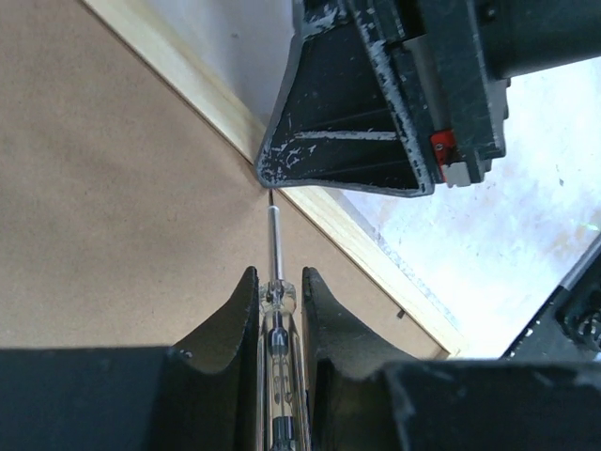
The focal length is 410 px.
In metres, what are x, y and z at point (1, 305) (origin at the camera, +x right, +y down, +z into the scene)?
(-0.120, 0.032, 0.157)

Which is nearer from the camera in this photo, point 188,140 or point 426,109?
point 426,109

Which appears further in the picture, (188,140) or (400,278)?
(400,278)

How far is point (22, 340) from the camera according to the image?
16.4cm

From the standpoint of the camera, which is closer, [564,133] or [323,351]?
[323,351]

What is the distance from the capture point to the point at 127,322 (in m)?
0.184

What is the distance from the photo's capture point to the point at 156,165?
0.577 feet

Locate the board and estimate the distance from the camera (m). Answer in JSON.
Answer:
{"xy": [23, 188], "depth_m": 0.153}

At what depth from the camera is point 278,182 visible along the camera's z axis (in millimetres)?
184

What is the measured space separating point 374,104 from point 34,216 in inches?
5.39

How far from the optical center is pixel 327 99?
0.464 feet

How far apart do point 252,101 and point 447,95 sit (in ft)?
0.340

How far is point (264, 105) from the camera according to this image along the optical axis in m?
0.191

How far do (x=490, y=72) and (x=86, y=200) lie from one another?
6.07 inches

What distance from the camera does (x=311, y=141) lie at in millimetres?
158

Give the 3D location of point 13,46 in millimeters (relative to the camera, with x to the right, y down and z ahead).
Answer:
(-103, -64, 141)

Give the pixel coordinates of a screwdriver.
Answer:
(276, 236)

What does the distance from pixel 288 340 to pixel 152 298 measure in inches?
3.96

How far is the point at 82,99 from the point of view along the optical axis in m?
0.155
